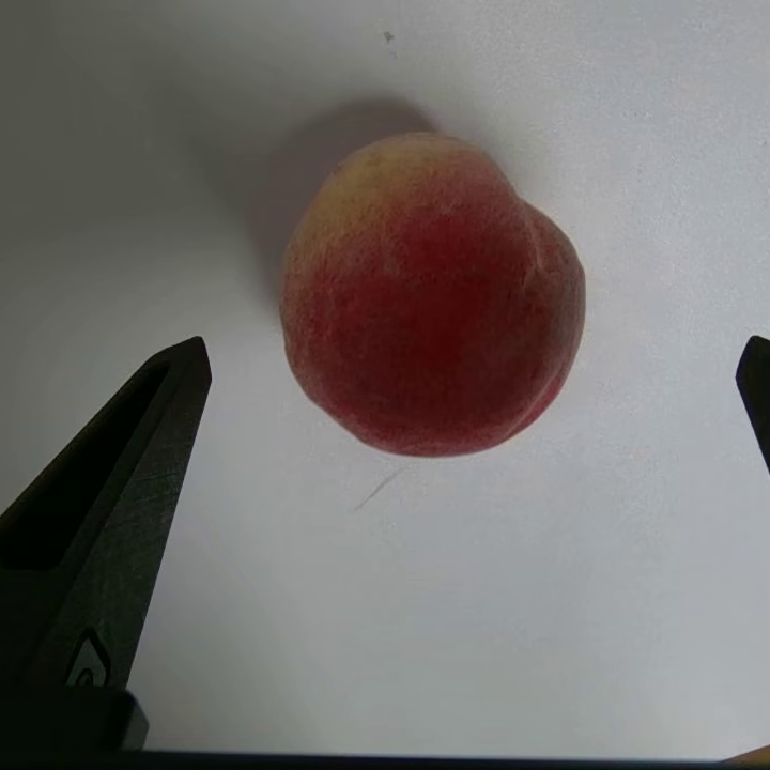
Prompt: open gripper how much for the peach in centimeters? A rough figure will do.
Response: about 7 centimetres

